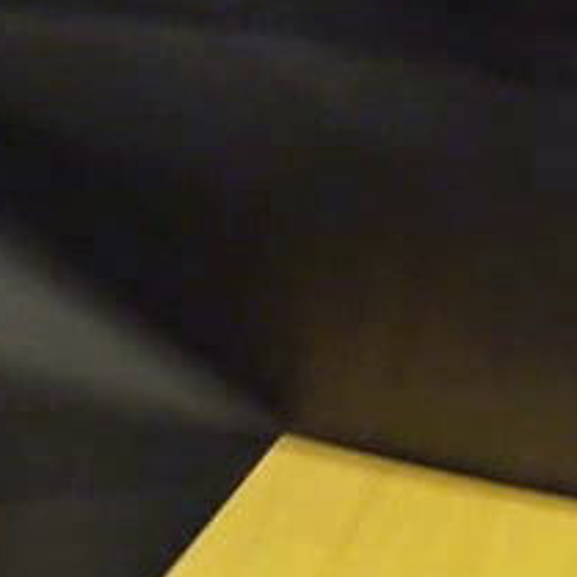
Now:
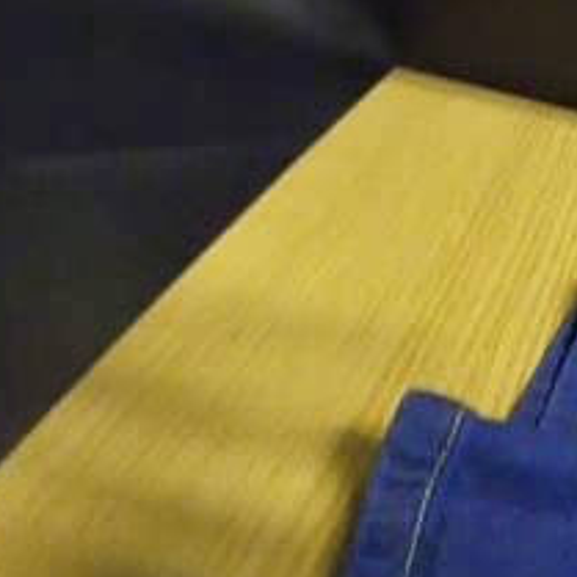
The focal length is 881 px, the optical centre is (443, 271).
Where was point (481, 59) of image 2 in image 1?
[343, 426]
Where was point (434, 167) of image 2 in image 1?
[314, 512]
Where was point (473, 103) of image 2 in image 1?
[339, 463]
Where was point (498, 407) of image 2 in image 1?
out of view
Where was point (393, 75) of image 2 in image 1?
[281, 441]
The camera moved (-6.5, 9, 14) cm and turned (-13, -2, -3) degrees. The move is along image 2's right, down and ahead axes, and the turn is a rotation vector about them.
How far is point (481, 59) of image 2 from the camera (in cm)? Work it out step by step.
In image 1: (343, 426)
Lens distortion: too large to triangulate
Estimated depth ≈ 38.4 cm
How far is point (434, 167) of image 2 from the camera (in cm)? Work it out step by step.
In image 1: (314, 512)
Lens distortion: too large to triangulate
Estimated depth ≈ 34.9 cm
